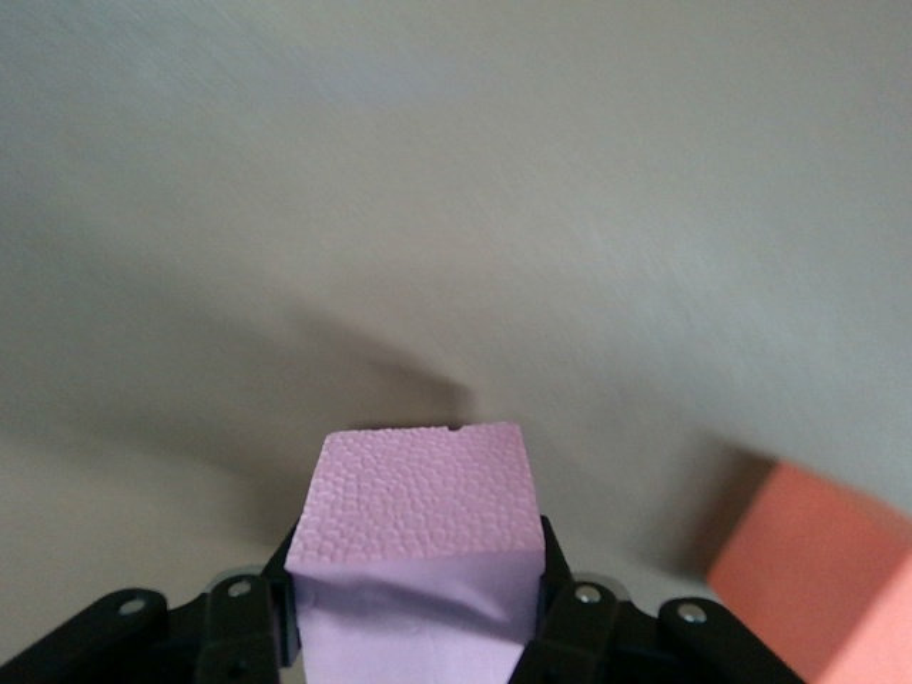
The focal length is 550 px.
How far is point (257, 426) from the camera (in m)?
0.187
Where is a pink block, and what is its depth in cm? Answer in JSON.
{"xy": [416, 562], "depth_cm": 11.8}
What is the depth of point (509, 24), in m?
0.160
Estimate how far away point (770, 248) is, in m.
0.191
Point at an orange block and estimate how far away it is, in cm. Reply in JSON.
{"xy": [812, 570], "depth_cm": 18.7}
